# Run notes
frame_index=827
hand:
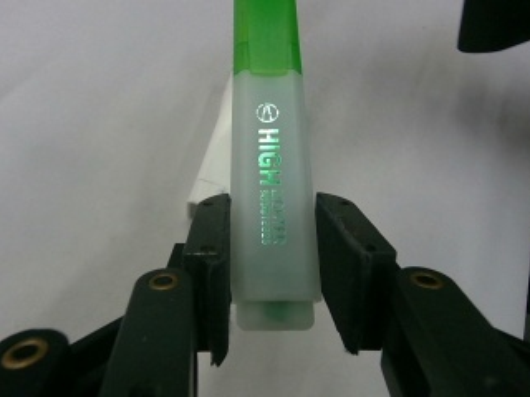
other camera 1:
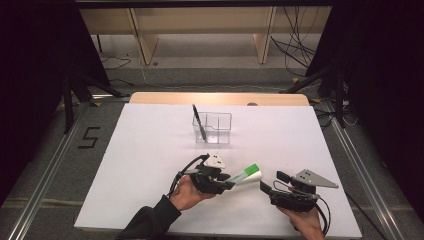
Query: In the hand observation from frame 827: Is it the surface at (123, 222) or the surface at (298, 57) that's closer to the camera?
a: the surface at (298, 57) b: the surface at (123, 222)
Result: a
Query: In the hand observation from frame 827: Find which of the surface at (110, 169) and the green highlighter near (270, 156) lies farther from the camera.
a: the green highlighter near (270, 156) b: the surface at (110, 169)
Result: b
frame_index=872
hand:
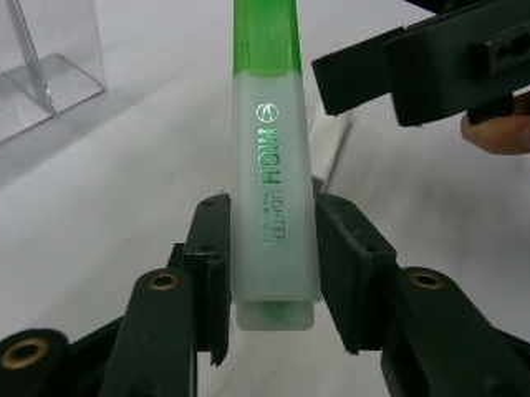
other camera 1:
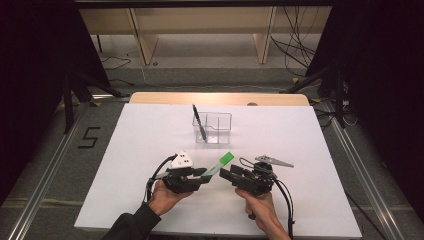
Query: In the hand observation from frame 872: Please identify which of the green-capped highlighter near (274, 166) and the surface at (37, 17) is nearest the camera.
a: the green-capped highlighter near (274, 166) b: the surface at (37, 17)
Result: a
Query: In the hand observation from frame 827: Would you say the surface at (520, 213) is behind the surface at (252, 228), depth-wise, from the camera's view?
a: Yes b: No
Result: a
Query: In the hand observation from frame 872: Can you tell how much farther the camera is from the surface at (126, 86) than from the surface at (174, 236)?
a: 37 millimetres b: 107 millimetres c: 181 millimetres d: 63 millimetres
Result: d
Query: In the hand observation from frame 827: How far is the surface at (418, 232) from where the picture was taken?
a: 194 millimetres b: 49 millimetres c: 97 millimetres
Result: a
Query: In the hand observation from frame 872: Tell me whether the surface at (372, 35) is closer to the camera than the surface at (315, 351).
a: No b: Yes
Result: a
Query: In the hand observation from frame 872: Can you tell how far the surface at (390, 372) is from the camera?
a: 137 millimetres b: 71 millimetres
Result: b
